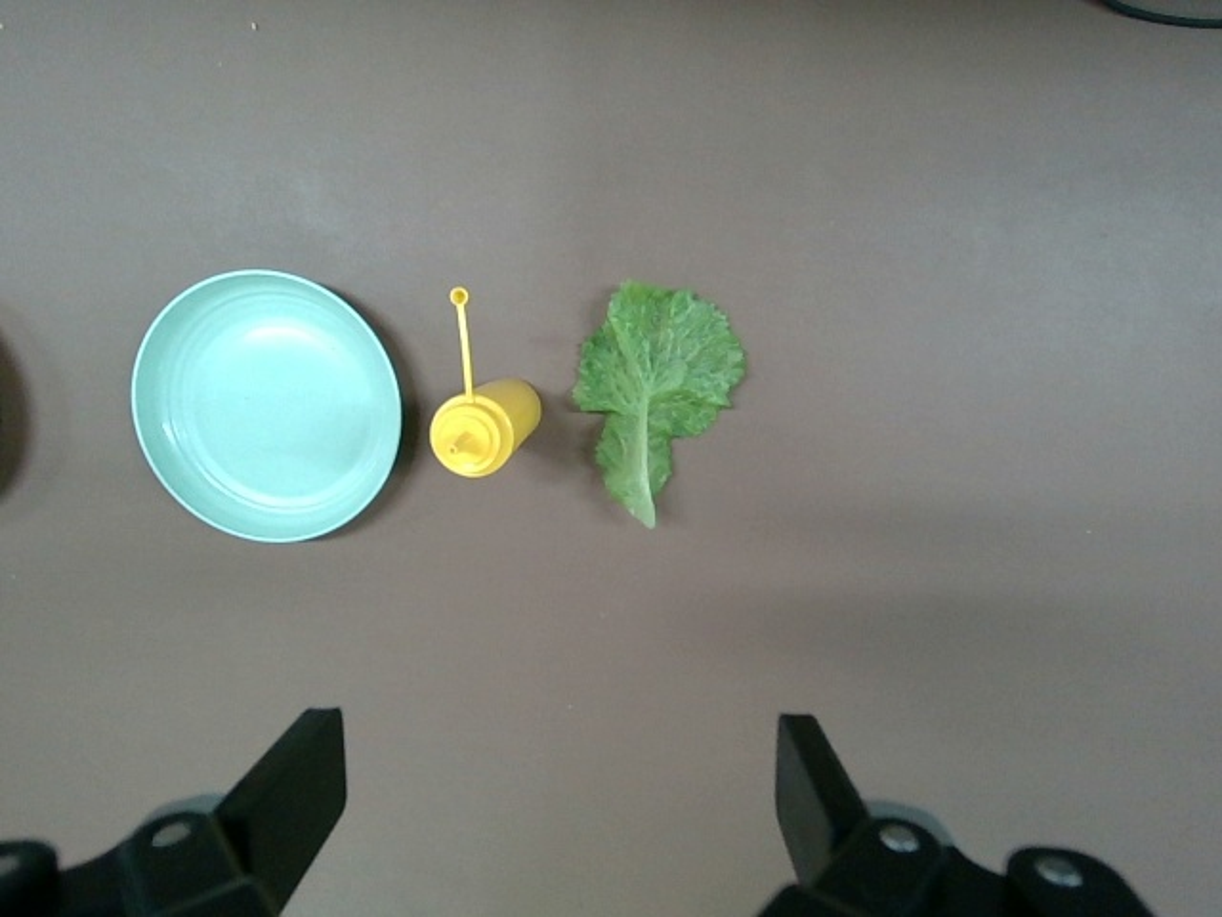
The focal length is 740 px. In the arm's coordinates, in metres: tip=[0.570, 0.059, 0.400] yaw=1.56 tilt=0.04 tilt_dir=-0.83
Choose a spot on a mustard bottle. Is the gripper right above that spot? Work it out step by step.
Mustard bottle: at (482, 425)
Where the gripper would land: (610, 469)
Offset right in the picture: about -0.067 m
Offset up in the picture: about 0.046 m
Picture right, in the arm's axes = (cos(yaw), sin(yaw)) = (cos(1.56), sin(1.56)) = (0.011, 1.000)
Picture up, in the arm's axes = (-sin(yaw), cos(yaw)) = (-1.000, 0.011)
Move = offset right * picture right + offset up * picture up = -0.067 * (0.011, 1.000) + 0.046 * (-1.000, 0.011) = (-0.047, -0.066) m
Target = tip + move = (0.570, 0.059) + (-0.047, -0.066) = (0.523, -0.007) m
Distance to move = sqrt((-0.047)^2 + (-0.066)^2) = 0.081 m
Lined up (within 0.02 m)? 0.081 >= 0.02, so no
